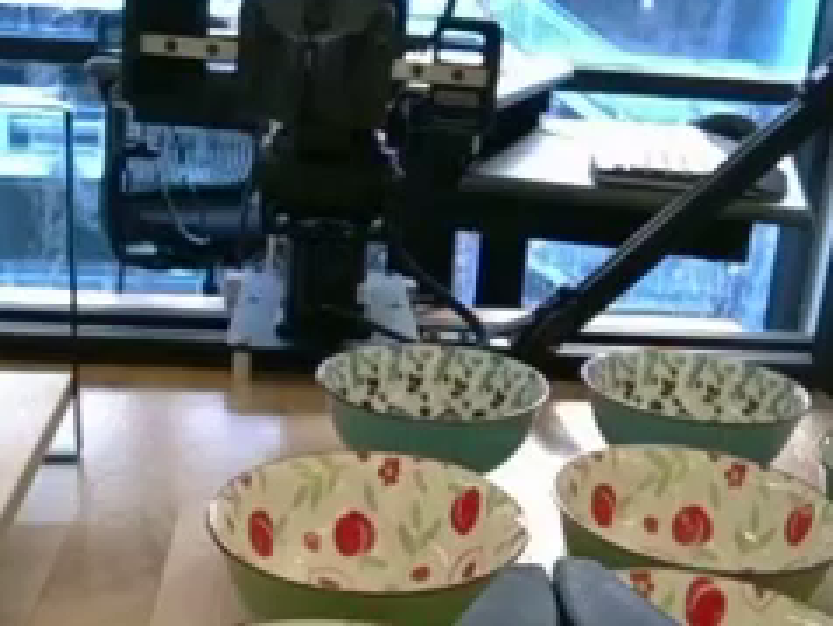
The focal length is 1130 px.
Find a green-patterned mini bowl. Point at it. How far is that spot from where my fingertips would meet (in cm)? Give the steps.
Where the fingertips would meet: at (520, 609), depth: about 11.0 cm
Green-patterned mini bowl: at (362, 536), depth: about 47.7 cm
Ahead = object depth - fingertip depth = 47.7 - 11.0 = 36.7 cm
Right of the fingertips: about -3.3 cm
Down from the fingertips: about 3.4 cm
Straight-line distance = sqrt(ahead^2 + right^2 + down^2) = sqrt(36.7^2 + (-3.3)^2 + 3.4^2) = 37.0 cm
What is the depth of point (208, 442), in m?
0.63
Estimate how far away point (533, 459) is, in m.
0.64
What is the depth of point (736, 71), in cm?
322.9
